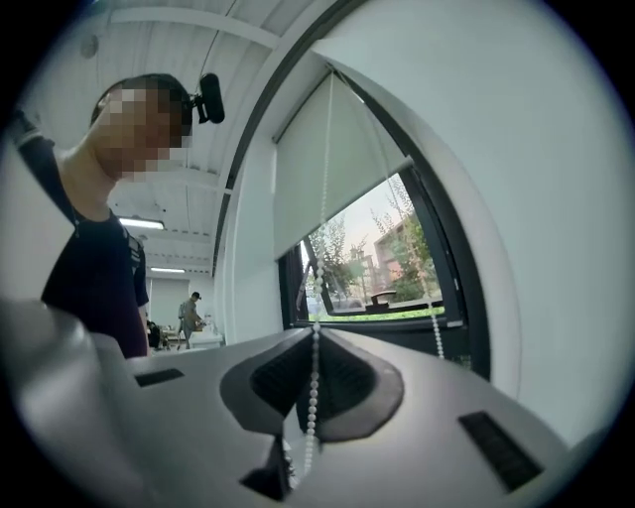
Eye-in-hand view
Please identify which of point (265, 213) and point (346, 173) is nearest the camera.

Point (346, 173)

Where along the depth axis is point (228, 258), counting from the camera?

Approx. 143.2 centimeters

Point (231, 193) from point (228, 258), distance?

Approx. 92.5 centimeters

